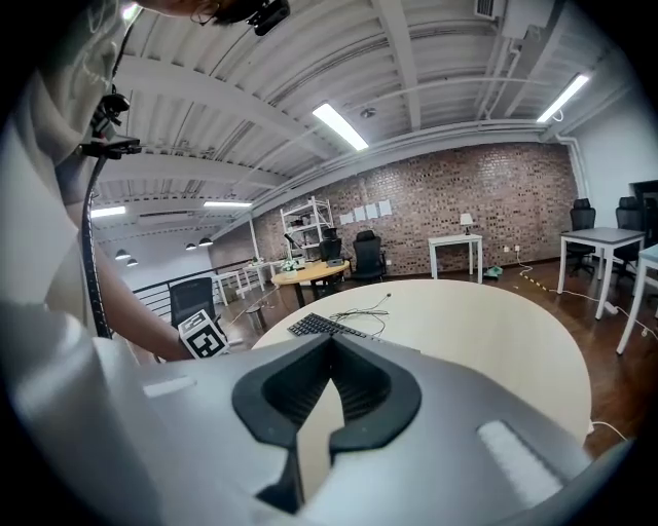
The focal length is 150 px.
Query: Camera-wise, pixel [281, 194] or pixel [395, 172], which is closer?
a) pixel [281, 194]
b) pixel [395, 172]
Result: b)
Query: So how far away from us is pixel [407, 151] in this picture?
a) 3.42 metres
b) 1.58 metres
c) 2.32 metres
d) 5.03 metres
Result: c)
Query: Need to know the nearer one: pixel [417, 204] or pixel [252, 288].
a) pixel [252, 288]
b) pixel [417, 204]
Result: b)
Query: Tell me the distance between the camera and pixel [408, 203].
a) 5.07 metres
b) 2.63 metres
Result: b)
